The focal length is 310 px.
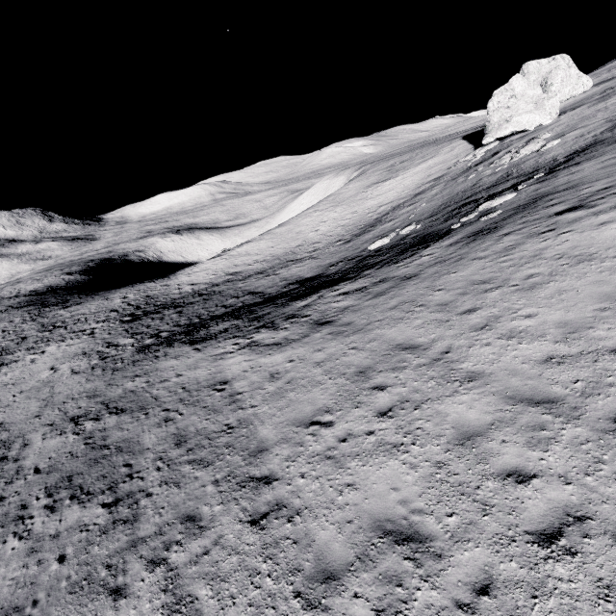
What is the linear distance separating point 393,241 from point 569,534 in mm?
22006

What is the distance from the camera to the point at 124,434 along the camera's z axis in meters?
13.7

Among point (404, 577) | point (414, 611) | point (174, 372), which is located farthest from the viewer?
point (174, 372)

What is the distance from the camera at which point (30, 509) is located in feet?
36.8

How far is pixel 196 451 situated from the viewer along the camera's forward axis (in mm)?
10750

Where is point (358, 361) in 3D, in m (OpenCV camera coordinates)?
(1.85, 1.95, 11.25)

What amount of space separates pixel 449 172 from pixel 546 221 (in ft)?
91.6

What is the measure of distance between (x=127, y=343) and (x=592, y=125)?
138 feet

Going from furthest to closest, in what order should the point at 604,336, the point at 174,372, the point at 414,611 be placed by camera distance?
the point at 174,372, the point at 604,336, the point at 414,611

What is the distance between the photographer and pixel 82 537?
364 inches

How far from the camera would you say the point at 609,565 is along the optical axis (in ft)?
14.7

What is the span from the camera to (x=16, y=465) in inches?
567

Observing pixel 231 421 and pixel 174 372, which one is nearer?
pixel 231 421

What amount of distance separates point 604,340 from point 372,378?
593 centimetres

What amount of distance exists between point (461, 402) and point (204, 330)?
20238 mm

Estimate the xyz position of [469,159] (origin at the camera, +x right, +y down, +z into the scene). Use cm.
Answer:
(1943, -1792, 3712)

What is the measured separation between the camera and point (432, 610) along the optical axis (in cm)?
489

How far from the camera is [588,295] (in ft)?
28.7

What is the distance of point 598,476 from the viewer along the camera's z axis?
5.39 meters

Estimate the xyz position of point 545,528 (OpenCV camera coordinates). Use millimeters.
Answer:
(3945, 3673, 5121)

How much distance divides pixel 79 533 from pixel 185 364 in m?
9.97

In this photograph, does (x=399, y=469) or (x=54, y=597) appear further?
(x=54, y=597)
